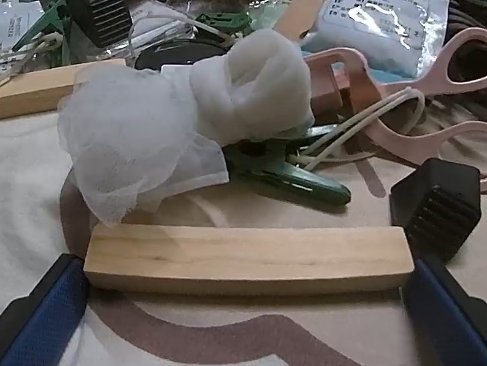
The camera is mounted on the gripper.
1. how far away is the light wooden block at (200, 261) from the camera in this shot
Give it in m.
About 0.099 metres.
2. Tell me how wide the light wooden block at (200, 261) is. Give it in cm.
About 1.9 centimetres.
